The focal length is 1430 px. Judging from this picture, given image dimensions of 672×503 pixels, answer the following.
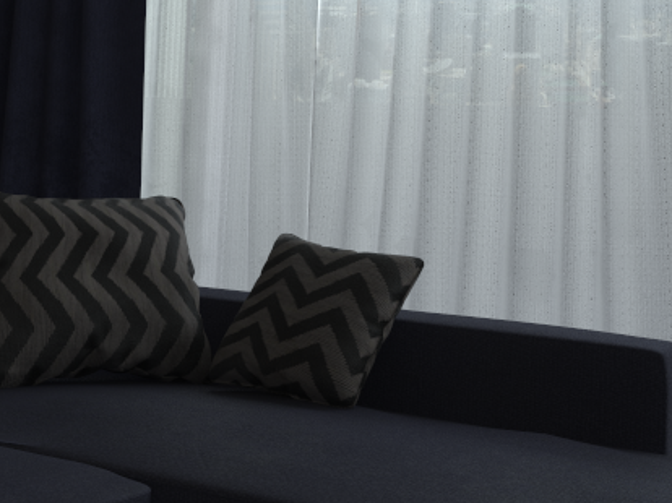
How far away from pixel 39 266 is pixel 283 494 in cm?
110

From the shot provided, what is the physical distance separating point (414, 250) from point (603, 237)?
21.6 inches

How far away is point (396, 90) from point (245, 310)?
0.95 metres

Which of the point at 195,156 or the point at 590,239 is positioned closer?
the point at 590,239

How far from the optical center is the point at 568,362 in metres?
3.04

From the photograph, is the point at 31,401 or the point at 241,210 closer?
the point at 31,401

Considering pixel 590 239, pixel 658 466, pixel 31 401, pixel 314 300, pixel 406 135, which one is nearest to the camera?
pixel 658 466

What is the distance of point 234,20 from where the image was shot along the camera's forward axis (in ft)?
14.0

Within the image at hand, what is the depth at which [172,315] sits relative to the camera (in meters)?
3.38

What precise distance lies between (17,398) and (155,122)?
5.05ft

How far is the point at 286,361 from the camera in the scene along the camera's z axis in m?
3.17

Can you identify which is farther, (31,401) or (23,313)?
(23,313)

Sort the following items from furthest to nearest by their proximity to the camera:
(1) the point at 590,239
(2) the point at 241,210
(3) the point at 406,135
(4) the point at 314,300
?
(2) the point at 241,210, (3) the point at 406,135, (1) the point at 590,239, (4) the point at 314,300

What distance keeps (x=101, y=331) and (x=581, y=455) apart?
3.71 feet

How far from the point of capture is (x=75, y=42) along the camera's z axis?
4571 millimetres

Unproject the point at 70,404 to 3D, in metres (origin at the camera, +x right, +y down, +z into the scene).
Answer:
(-0.54, 0.31, 2.97)

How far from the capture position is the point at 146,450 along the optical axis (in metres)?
2.66

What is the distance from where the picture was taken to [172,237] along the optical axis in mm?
3496

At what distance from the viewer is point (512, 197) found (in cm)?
376

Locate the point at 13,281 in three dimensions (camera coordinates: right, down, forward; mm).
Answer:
(-726, 65, 3272)

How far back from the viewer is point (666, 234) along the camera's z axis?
3.58m

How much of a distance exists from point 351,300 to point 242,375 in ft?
0.97

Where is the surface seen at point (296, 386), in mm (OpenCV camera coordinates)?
(-85, 286, 3146)
